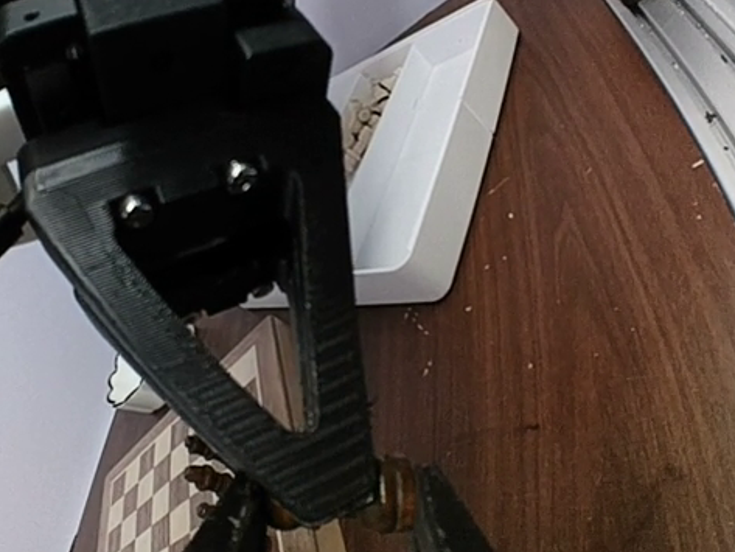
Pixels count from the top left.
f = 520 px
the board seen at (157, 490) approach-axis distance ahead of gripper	190 mm
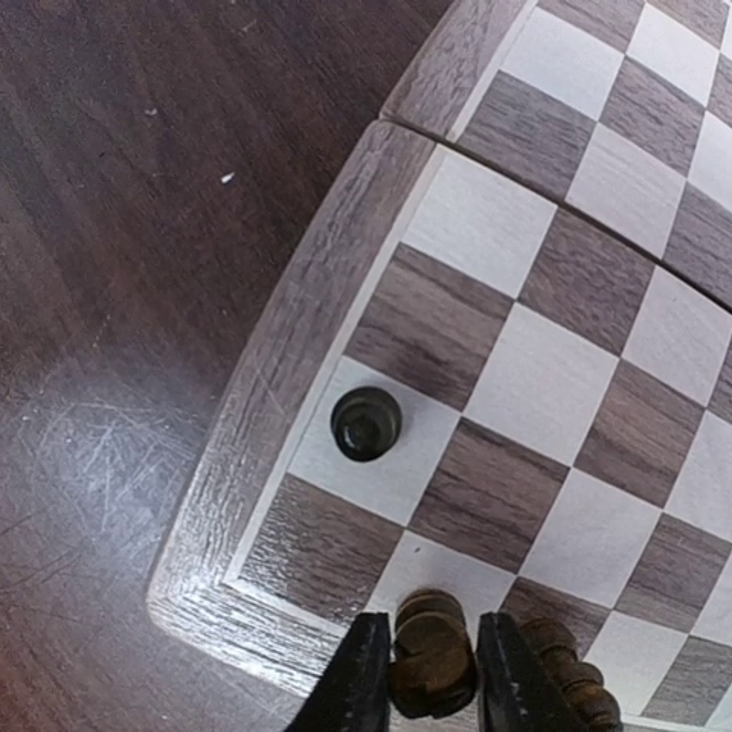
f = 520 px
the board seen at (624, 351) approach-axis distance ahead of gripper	52 mm
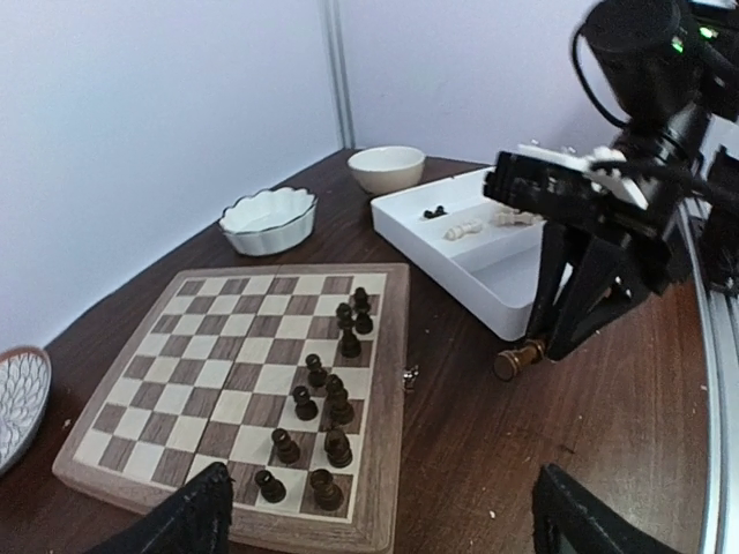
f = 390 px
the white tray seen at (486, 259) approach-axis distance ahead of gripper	337 mm
